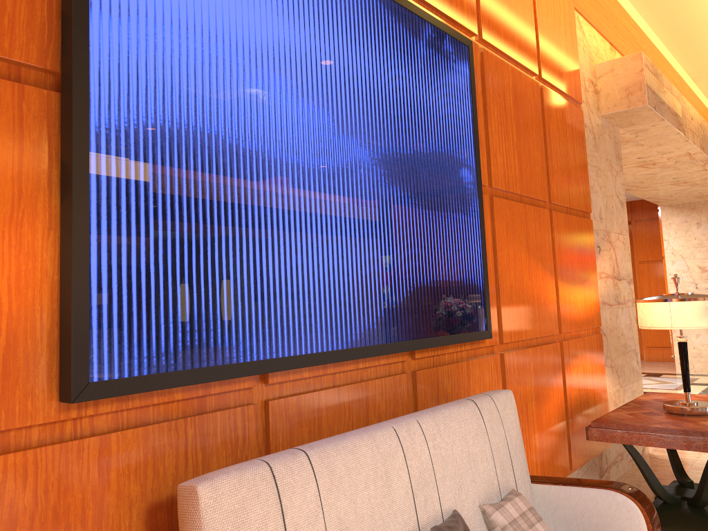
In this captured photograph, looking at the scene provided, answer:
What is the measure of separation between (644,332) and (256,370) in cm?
1145

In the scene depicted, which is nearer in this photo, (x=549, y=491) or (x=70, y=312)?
(x=70, y=312)

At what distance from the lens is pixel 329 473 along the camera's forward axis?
64.3 inches

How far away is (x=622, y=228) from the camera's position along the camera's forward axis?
508 cm

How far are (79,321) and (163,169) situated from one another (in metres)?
0.44

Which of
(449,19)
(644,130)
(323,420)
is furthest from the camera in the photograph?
(644,130)

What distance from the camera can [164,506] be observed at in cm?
154

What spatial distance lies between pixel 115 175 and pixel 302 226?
64 cm

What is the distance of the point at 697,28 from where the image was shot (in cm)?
675

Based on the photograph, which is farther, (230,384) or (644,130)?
(644,130)

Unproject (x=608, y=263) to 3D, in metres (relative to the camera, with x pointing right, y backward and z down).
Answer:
(1.94, -4.69, 0.17)

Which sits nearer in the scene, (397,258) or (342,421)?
(342,421)

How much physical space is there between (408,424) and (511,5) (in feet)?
8.77

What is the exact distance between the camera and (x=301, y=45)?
2038 mm

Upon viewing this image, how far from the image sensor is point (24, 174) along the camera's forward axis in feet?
4.44

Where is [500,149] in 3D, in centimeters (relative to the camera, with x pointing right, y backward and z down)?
(78, -328, -49)

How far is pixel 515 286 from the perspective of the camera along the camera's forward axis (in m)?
3.26

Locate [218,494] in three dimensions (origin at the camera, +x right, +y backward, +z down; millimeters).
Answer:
(-306, -1378, 569)

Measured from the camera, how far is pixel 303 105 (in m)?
2.02

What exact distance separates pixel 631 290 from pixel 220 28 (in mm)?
4411

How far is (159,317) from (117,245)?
0.21 metres

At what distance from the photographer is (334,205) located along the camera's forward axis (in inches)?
82.1

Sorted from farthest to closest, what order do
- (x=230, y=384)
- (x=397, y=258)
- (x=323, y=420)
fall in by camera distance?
1. (x=397, y=258)
2. (x=323, y=420)
3. (x=230, y=384)
